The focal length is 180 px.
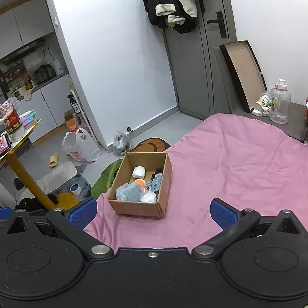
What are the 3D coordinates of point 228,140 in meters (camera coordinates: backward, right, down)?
(-0.665, 0.301, -0.054)

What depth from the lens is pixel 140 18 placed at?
3.949 feet

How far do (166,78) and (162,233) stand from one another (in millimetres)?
1559

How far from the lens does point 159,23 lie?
1147 mm

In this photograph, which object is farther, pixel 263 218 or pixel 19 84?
pixel 19 84

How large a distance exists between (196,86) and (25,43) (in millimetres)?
2262

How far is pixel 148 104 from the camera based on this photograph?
167.3 centimetres

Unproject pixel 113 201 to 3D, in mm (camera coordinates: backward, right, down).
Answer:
(-472, -113, 133)

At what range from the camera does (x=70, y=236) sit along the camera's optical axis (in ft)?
0.200

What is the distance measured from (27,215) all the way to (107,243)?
461 millimetres

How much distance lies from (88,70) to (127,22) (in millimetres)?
531

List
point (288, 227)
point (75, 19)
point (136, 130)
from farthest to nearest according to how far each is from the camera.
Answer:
1. point (136, 130)
2. point (75, 19)
3. point (288, 227)

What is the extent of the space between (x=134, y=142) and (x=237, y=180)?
123.5 cm

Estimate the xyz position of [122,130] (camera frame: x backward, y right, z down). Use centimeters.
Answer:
(-161.8, -28.7, -21.5)

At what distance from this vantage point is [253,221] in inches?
2.89

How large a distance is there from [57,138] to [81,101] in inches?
40.02

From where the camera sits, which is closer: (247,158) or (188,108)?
(247,158)

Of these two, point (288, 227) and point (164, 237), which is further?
point (164, 237)

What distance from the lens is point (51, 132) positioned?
222.0 centimetres

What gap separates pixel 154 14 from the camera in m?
1.024

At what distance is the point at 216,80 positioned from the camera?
1306 mm

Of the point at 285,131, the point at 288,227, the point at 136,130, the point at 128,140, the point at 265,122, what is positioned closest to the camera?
the point at 288,227

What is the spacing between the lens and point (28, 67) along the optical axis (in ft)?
6.327
